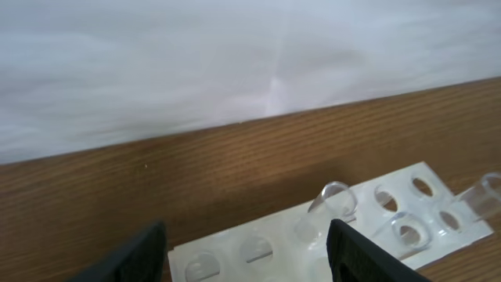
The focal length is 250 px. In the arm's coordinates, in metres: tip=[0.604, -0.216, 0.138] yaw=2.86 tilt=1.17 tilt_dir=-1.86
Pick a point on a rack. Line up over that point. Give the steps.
Rack: pixel (228, 251)
Going straight down, the gripper lands at: (242, 265)
Offset right in the picture ≈ -0.007 m
Offset up in the picture ≈ 0.006 m
Picture right, in the arm's axes = (cos(yaw), sin(yaw)) = (cos(2.86), sin(2.86)) = (-0.961, 0.278)
Picture up, in the arm's axes = (-sin(yaw), cos(yaw)) = (-0.278, -0.961)
Move = offset right × picture right + offset up × picture up = -0.007 × (-0.961, 0.278) + 0.006 × (-0.278, -0.961) = (0.005, -0.008) m
Goal = tip + move = (0.604, -0.216) + (0.005, -0.008) = (0.609, -0.224) m
Distance to move = √(0.005² + (-0.008)²) = 0.009 m
Lined up already (within 0.02 m)? 0.009 < 0.02, so yes
